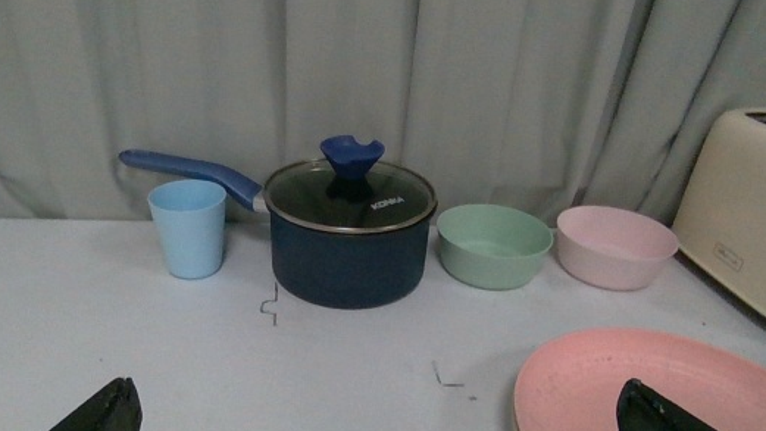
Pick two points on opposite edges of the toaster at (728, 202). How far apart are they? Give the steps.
True size ≈ 18.5 cm
Opposite edges: (728, 112), (728, 289)
Size in pixels = 289 - 112 = 177 px
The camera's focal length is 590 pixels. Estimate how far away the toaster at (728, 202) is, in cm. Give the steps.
Distance = focal length * true size / size in pixels = 590 * 18.5 / 177 = 61.7 cm
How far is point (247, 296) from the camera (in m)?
0.596
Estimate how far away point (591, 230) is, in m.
0.689
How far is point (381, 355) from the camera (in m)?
0.517
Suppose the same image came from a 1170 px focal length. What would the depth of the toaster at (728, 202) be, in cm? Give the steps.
Distance = focal length * true size / size in pixels = 1170 * 18.5 / 177 = 122.3 cm
